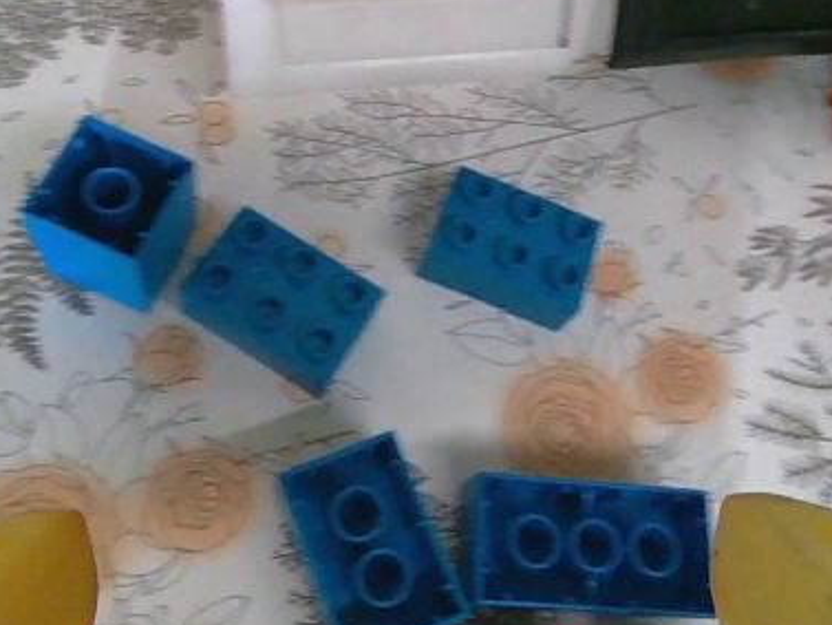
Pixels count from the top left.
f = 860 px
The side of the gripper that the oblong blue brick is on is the right.
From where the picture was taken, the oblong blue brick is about twenty-two centimetres away.
